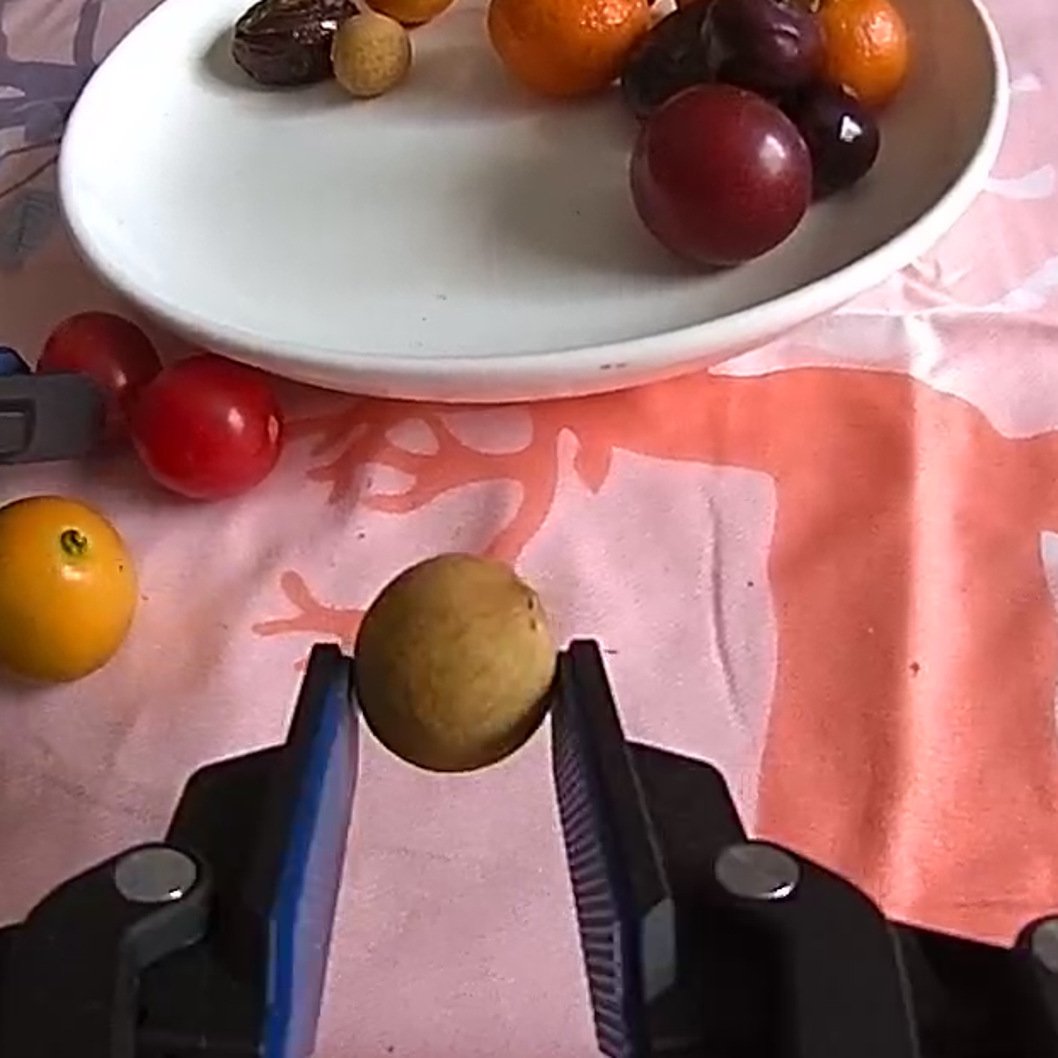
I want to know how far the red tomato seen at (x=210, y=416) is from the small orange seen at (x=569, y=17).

145 millimeters

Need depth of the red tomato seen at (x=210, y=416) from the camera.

208 millimeters

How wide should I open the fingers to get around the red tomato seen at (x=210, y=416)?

31 millimeters

